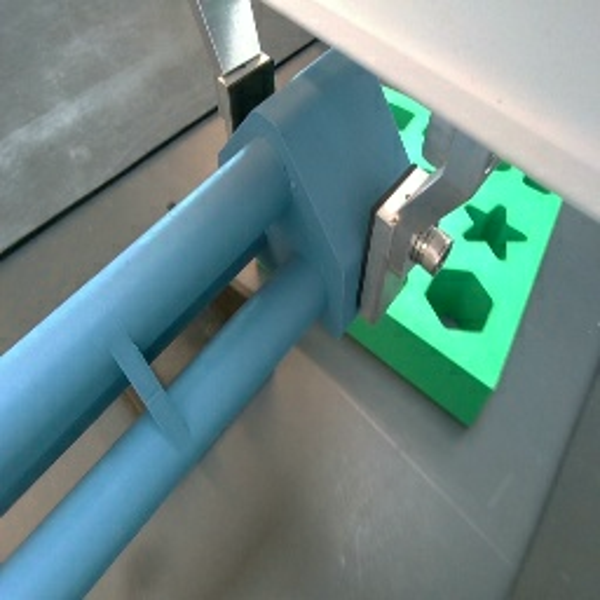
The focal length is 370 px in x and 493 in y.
For this image, is the camera closer to point 291,573 or not, when compared with point 397,420?
Answer:
Yes
Give an estimate of the distance between point 85,108 and point 455,380. (Unit: cm) No need to be exact. Answer in a sentence.
Answer:
My estimate is 46 cm.
If I'm looking through this camera, how far away is point 85,108 in cm? No need to be exact. Answer in a sentence.
Answer:
That's 44 cm.
